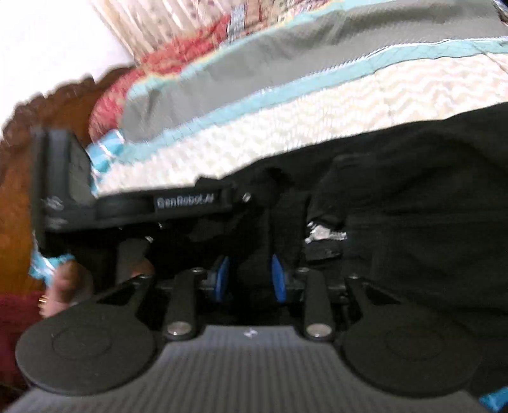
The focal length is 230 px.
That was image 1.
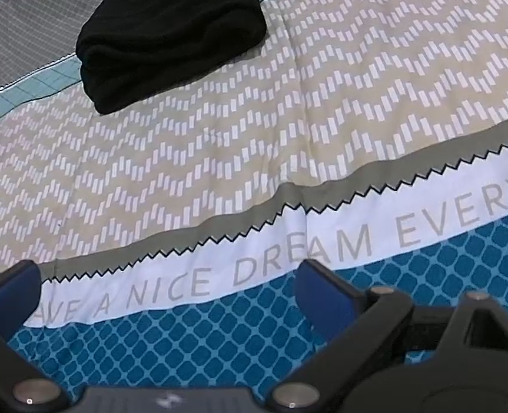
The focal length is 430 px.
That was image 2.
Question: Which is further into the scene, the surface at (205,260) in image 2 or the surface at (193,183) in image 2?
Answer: The surface at (193,183) in image 2.

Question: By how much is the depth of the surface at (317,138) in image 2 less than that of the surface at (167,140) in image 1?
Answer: 35.1 centimeters.

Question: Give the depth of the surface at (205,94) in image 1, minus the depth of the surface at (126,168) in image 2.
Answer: 29.4 centimeters.

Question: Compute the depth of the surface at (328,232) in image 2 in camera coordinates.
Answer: 22.9 centimeters.

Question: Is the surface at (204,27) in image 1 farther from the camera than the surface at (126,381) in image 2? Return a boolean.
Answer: True

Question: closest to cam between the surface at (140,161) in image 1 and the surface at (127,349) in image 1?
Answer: The surface at (127,349) in image 1.

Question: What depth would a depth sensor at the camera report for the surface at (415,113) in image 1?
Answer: 18.9 centimeters.

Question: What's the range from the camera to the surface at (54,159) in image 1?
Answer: 11.1 centimeters.

